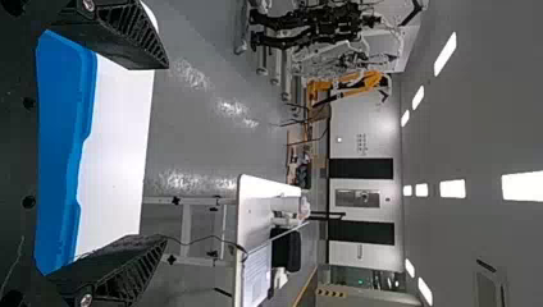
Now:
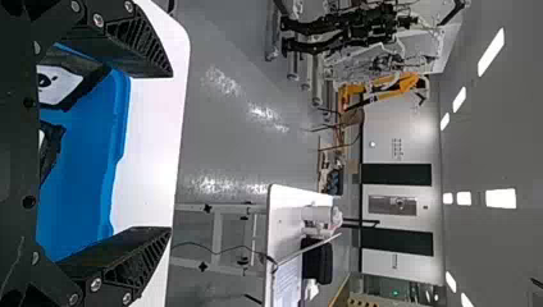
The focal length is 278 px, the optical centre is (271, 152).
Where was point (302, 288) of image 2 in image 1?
[272, 277]
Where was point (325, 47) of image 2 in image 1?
[294, 43]
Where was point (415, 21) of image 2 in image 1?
[378, 20]
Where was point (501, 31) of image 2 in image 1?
[453, 35]
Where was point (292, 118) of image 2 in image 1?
[262, 112]
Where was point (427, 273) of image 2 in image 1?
[388, 261]
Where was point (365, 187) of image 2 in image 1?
[332, 181]
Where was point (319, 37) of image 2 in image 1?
[288, 32]
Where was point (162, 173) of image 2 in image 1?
[129, 157]
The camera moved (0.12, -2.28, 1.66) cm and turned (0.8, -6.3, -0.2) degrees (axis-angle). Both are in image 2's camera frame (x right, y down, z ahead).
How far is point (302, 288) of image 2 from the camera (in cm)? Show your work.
In image 1: (272, 277)
Lens distortion: small
Corrected for the turn = (272, 277) rotated by (-0.8, 6.3, 0.2) degrees = (302, 283)
Parallax in y = 283 - 288 = -5 px, too small to triangulate
Estimated depth ≈ 145.2 cm
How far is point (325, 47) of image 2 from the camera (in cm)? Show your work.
In image 1: (294, 43)
Lens distortion: small
Corrected for the turn = (294, 43) rotated by (-0.8, 6.3, 0.2) degrees = (325, 46)
Parallax in y = 46 - 47 = -1 px, too small to triangulate
Estimated depth ≈ 296.8 cm
